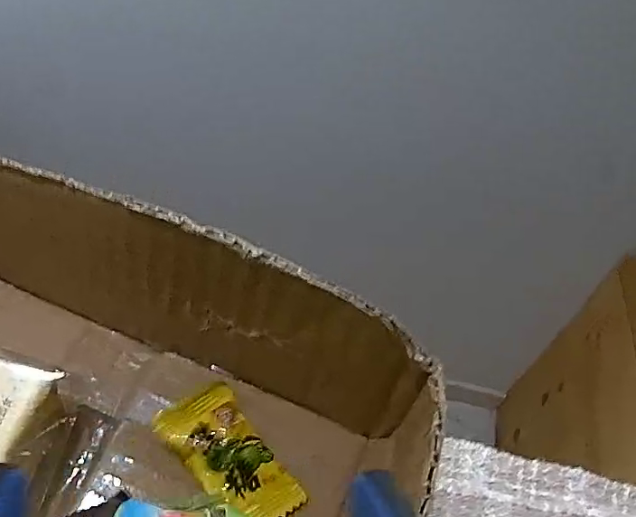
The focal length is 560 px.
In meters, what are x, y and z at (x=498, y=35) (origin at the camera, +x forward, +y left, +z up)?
(0.484, -0.180, 0.211)

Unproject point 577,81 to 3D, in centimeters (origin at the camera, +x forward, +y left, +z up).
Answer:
(50.2, -27.0, 18.1)

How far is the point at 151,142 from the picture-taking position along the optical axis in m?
0.634

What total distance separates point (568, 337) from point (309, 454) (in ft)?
2.278

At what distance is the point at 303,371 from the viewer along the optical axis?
6.78 inches

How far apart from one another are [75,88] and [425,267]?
49.1 cm

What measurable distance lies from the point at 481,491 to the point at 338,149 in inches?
18.76

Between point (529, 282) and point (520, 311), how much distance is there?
6.3 cm

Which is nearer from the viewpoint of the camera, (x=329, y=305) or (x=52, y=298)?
(x=329, y=305)

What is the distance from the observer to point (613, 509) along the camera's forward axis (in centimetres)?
18.6

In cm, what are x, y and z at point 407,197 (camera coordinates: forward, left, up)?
(65.2, -10.7, 7.2)

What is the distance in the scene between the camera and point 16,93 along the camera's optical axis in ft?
1.929

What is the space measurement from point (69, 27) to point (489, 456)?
559 millimetres

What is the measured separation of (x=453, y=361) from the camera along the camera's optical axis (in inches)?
35.07

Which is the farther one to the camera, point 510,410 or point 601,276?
point 510,410

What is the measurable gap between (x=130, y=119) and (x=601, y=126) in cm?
52.6

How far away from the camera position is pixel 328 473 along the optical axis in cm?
17.3

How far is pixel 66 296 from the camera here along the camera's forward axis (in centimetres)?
19.0

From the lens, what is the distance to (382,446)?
17.2cm

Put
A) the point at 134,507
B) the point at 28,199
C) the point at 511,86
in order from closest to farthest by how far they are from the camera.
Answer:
1. the point at 134,507
2. the point at 28,199
3. the point at 511,86

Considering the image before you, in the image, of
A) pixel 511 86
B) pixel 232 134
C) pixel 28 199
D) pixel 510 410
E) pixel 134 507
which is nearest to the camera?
pixel 134 507

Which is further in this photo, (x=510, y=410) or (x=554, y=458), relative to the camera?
(x=510, y=410)

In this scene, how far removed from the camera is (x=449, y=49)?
50.5 cm
